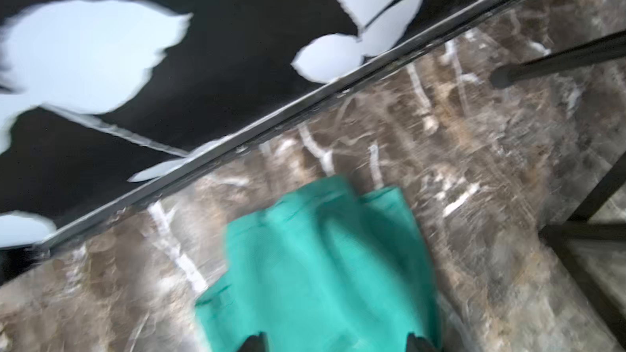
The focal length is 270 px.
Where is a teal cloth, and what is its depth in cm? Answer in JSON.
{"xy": [329, 281], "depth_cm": 19.1}
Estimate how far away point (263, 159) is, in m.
0.261
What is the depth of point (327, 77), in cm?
30.3
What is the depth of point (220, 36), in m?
0.199
